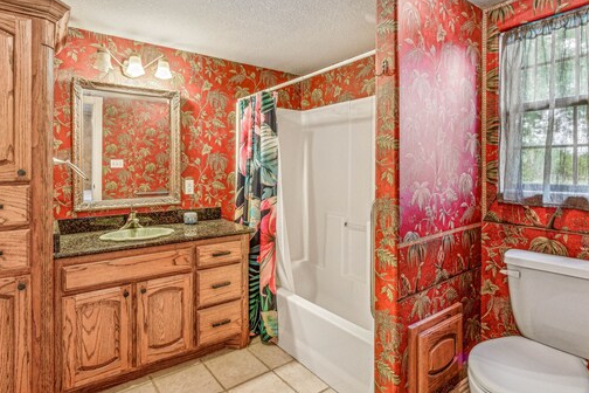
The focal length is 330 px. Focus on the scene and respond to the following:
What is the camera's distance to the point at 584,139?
68.3 inches

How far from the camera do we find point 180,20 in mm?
1999

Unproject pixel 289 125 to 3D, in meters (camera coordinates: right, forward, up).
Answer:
(-0.06, 2.95, 0.66)

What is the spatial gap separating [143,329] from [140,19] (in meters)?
1.95

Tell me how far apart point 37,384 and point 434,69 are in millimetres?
2518

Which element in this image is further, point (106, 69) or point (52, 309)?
point (106, 69)

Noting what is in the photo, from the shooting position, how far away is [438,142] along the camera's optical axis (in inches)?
70.0

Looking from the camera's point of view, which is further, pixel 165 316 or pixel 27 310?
pixel 165 316

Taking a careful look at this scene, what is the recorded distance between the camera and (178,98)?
8.14 ft

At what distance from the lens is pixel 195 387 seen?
198 cm

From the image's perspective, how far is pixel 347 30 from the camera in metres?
2.27

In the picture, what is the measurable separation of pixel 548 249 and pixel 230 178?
2.20 m

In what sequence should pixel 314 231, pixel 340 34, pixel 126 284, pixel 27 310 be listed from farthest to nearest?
pixel 314 231, pixel 340 34, pixel 126 284, pixel 27 310

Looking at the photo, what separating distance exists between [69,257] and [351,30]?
7.45 ft

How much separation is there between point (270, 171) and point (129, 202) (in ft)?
3.57

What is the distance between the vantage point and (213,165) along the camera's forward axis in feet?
9.08

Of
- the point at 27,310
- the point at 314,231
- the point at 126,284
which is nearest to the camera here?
the point at 27,310

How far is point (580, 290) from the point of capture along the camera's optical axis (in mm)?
1664

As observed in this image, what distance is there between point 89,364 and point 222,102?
6.88ft

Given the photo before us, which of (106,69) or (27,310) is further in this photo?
(106,69)

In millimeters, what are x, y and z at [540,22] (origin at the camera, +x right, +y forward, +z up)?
(1317, 1836, 946)

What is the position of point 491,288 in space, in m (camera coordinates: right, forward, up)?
(1.17, 2.12, -0.54)

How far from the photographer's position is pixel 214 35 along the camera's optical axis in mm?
2252
